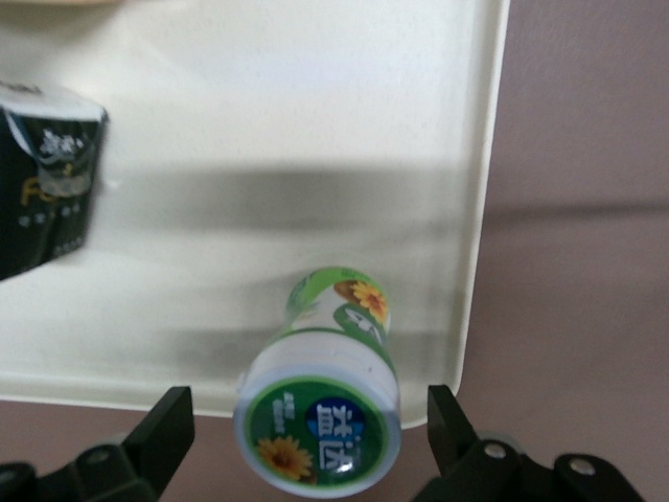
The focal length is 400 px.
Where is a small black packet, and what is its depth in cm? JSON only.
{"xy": [46, 178], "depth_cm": 15.6}
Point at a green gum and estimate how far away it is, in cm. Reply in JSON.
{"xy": [319, 409], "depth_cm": 12.3}
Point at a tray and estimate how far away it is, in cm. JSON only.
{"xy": [261, 126], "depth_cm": 17.8}
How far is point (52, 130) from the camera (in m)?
0.15
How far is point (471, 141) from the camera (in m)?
0.17
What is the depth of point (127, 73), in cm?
17.5
